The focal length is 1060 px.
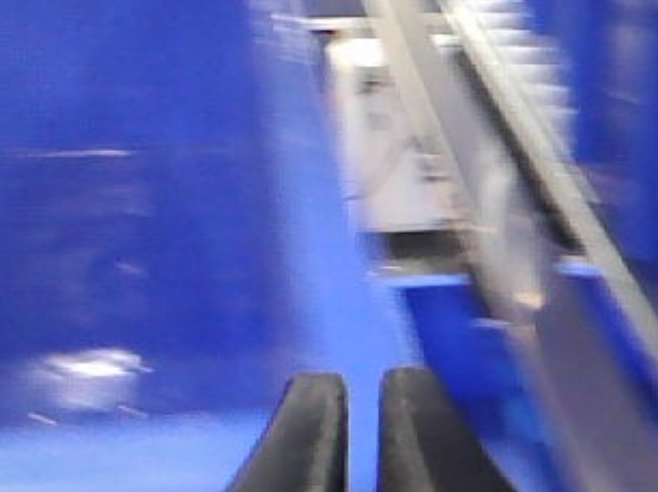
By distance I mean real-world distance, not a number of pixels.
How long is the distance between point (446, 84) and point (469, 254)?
19.4 centimetres

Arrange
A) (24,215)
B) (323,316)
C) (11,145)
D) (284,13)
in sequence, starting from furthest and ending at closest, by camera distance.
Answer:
(11,145)
(24,215)
(284,13)
(323,316)

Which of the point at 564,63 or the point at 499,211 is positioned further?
the point at 564,63

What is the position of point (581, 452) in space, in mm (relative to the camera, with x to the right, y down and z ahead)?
(92, 75, 390)

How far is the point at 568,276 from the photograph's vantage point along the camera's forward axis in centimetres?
48.8

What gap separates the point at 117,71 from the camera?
24.93 inches

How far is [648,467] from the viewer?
38.2cm

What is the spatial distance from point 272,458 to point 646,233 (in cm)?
45.9

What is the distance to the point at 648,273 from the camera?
1.735 feet

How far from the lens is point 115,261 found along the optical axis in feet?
1.816

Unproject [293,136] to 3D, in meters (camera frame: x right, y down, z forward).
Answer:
(-0.011, -0.034, 0.324)

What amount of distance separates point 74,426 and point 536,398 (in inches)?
7.45

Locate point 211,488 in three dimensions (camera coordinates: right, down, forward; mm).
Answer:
(-20, 41, 183)

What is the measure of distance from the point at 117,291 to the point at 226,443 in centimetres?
35.5

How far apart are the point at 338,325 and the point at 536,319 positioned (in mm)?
241

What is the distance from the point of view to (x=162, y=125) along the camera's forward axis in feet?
2.145

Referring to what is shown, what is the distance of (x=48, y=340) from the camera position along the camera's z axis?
497mm

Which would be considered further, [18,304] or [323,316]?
[18,304]

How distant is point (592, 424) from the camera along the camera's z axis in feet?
1.320

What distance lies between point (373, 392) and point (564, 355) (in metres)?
0.269

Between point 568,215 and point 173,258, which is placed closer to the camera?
point 173,258

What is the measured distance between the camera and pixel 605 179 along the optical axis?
590 millimetres

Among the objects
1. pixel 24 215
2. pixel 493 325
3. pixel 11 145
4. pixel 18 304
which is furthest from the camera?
pixel 11 145
